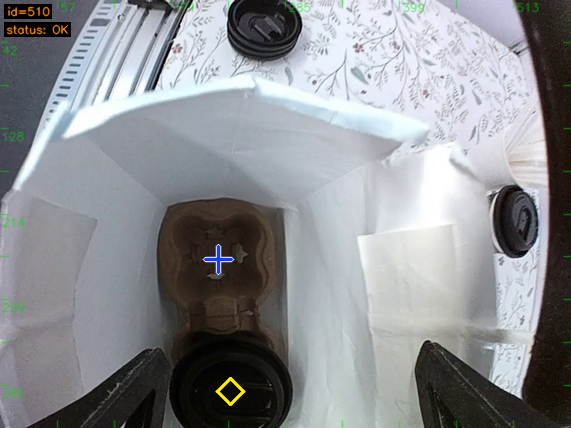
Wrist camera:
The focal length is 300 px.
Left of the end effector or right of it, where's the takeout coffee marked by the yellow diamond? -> Hmm, left.
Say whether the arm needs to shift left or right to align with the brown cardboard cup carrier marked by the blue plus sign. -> Easy: left.
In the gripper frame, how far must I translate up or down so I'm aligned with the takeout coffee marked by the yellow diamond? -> It's 3.8 inches down.
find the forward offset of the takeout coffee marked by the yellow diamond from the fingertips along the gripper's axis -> Looks like 1.9 inches.
